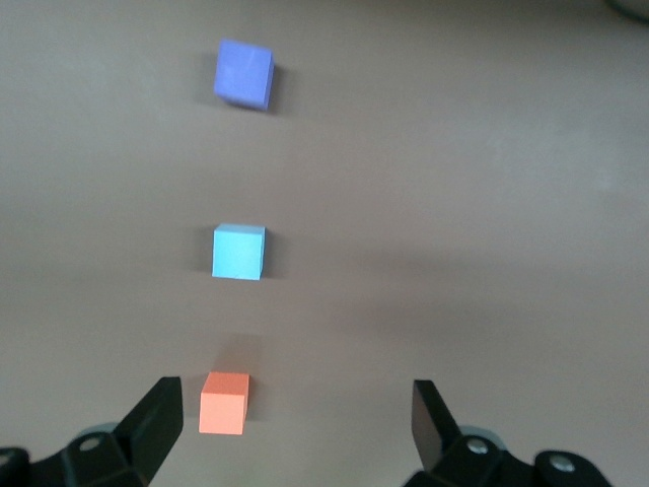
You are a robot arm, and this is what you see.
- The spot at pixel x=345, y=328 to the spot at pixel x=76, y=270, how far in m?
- 0.394 m.
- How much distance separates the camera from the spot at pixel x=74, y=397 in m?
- 0.584 m.
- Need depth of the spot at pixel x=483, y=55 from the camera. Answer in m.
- 0.535 m.
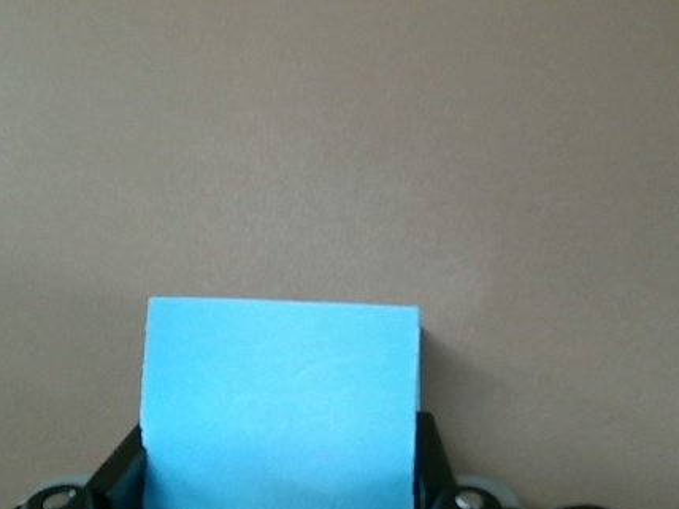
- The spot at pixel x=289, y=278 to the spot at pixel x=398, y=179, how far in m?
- 0.048 m.
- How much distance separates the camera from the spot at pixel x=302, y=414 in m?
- 0.133 m.
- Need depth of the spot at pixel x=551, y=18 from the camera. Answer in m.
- 0.201 m.
